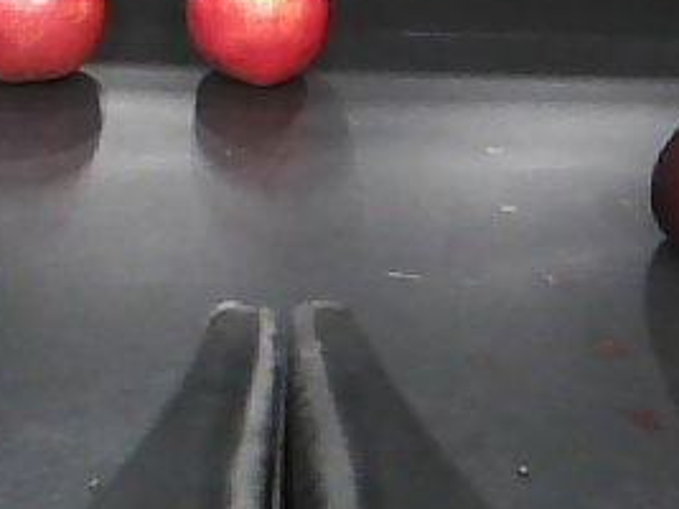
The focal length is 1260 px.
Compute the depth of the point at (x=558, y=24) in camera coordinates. 987 mm.
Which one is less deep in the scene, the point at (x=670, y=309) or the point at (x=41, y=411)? The point at (x=41, y=411).
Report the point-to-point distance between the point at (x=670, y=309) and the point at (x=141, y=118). 356 mm.
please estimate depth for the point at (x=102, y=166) 752 mm.
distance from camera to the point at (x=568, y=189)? 764 mm.
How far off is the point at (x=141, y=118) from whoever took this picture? 816 mm.
